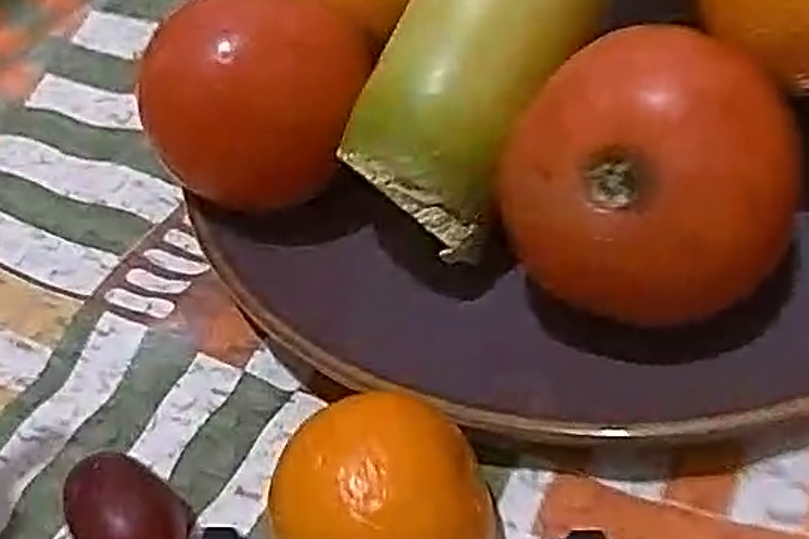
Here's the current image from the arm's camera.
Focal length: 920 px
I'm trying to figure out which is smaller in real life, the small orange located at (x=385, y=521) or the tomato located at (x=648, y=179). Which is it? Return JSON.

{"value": "small orange"}

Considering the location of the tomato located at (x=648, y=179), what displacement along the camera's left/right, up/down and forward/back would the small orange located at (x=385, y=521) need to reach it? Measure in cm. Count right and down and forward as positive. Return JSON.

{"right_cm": 3.8, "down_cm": -4.7, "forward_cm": 1.3}

